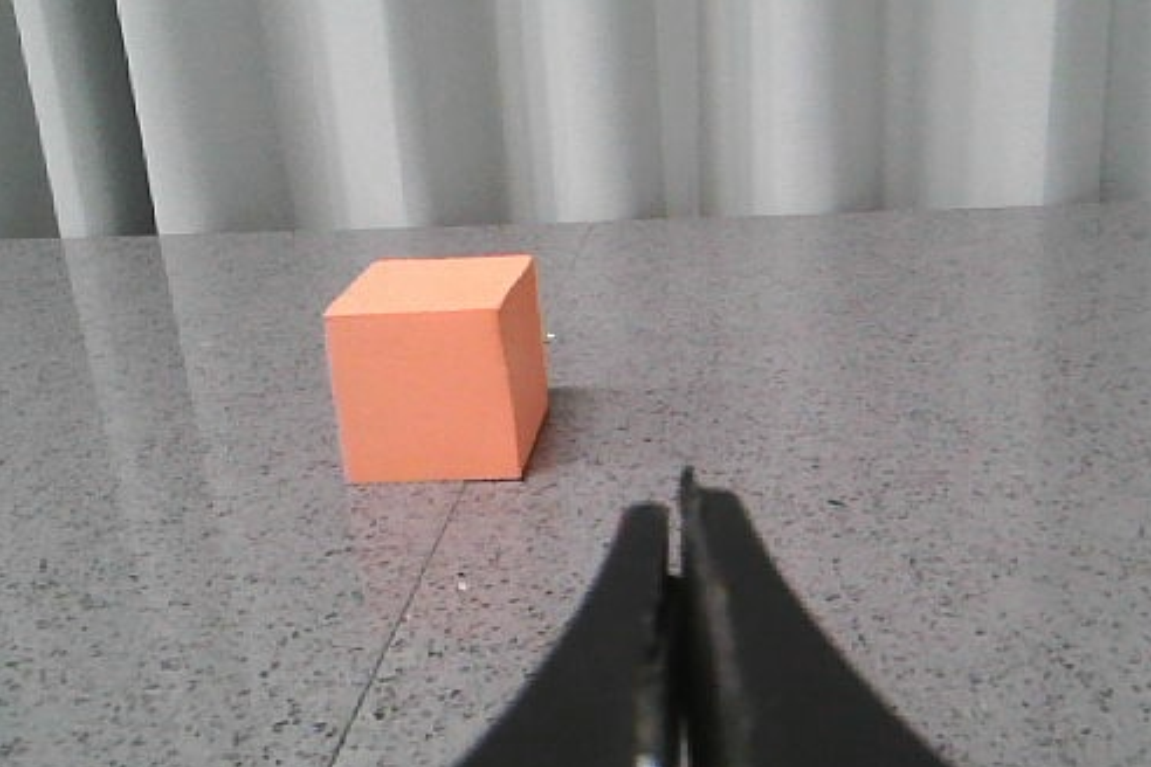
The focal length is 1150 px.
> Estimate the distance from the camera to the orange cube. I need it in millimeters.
381 millimeters.
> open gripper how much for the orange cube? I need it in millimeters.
81 millimeters.
